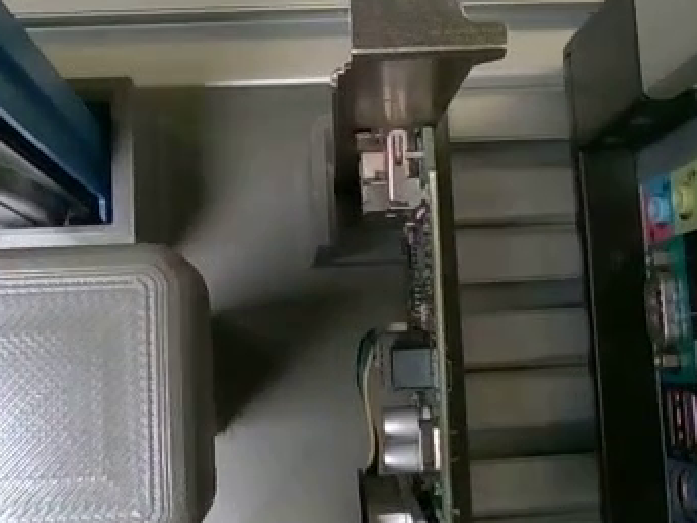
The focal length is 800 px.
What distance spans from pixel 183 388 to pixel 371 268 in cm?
14.9

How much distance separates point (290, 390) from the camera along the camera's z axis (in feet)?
0.693

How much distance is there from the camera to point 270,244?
0.216 meters

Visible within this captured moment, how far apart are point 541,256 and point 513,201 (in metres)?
0.017

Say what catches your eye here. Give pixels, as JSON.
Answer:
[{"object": "graphics card", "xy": [410, 294]}]

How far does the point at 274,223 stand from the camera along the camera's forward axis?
21.7 centimetres

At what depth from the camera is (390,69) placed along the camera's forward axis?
0.341 ft

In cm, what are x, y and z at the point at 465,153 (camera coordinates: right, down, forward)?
(3.3, -3.0, 22.6)

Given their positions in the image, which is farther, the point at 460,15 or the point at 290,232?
the point at 290,232

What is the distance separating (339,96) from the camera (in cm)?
11.6

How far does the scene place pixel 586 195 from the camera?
0.212 meters

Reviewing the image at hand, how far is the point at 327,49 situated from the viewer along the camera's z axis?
227 mm

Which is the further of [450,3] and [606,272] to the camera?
[606,272]

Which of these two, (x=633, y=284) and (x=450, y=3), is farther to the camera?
(x=633, y=284)

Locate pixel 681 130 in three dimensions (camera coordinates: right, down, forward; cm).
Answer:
(7.7, -3.0, 18.6)

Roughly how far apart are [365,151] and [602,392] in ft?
0.330

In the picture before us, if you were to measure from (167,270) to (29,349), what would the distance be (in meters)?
0.014

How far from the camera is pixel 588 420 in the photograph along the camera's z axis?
0.220m
